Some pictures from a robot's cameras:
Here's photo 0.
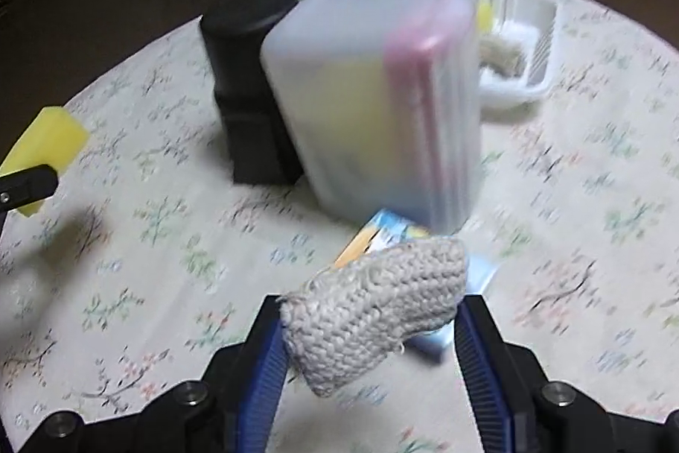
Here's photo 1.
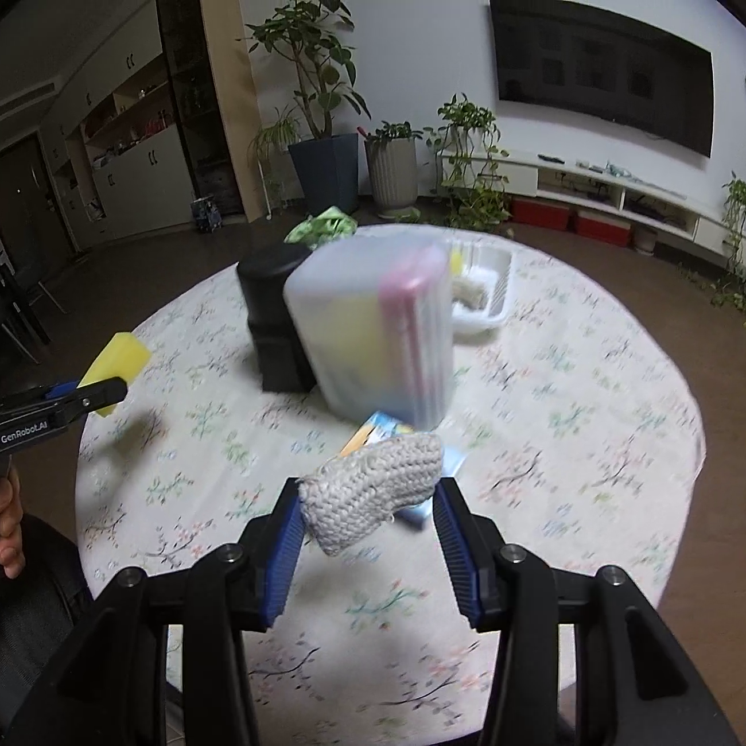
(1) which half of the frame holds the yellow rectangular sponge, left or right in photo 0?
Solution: left
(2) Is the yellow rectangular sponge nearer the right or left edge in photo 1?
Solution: left
